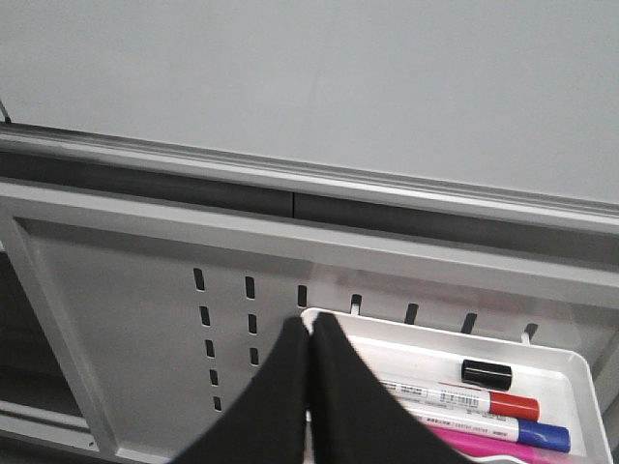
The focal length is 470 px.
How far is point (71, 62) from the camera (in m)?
0.266
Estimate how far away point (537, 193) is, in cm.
26.6
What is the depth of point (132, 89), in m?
0.270
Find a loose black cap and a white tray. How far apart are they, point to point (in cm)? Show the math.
Loose black cap: pixel (486, 373), depth ≈ 34.4 cm
White tray: pixel (571, 371), depth ≈ 34.2 cm
Offset across the image ≈ 6.0 cm
Depth offset = 34.4 - 34.2 = 0.2 cm
Straight-line distance = sqrt(offset across the image^2 + depth offset^2) = sqrt(6.0^2 + 0.2^2) = 6.0 cm
